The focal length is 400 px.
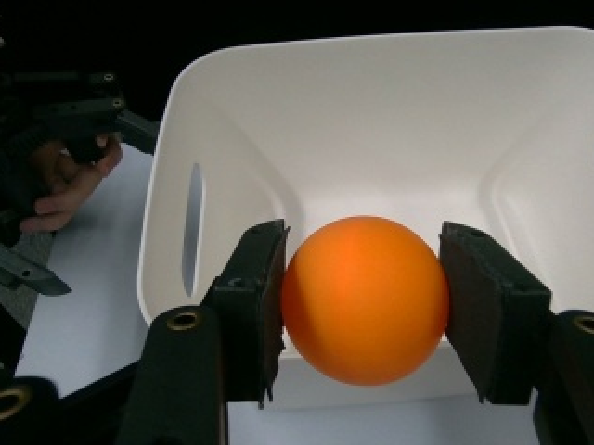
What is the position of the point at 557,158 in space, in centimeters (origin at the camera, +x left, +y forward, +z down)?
(-18.9, 27.9, -4.6)

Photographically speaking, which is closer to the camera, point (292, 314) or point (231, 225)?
point (292, 314)

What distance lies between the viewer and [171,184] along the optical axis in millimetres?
200

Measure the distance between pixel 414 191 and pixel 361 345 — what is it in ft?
0.912

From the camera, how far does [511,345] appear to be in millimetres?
69

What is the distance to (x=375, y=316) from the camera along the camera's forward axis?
82 millimetres

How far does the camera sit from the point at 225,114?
260mm

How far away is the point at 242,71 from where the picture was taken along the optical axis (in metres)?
0.242

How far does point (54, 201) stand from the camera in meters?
0.285

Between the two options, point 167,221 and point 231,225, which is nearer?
point 167,221

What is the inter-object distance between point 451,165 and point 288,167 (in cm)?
13.4

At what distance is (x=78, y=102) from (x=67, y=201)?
0.248 feet

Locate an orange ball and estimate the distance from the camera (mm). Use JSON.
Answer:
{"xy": [366, 299], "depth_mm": 83}

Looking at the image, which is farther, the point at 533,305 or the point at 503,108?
the point at 503,108

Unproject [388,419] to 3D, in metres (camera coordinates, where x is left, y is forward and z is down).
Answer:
(-0.059, 0.252, 0.126)

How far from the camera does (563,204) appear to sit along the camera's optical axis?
0.278 m

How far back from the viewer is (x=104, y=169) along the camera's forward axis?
28.5 cm

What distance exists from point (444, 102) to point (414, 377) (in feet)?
0.605
